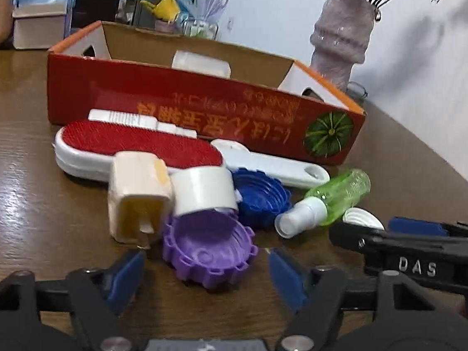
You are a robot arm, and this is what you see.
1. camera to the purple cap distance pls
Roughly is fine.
18 centimetres
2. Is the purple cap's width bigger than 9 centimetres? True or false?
false
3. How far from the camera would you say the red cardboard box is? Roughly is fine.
29 centimetres
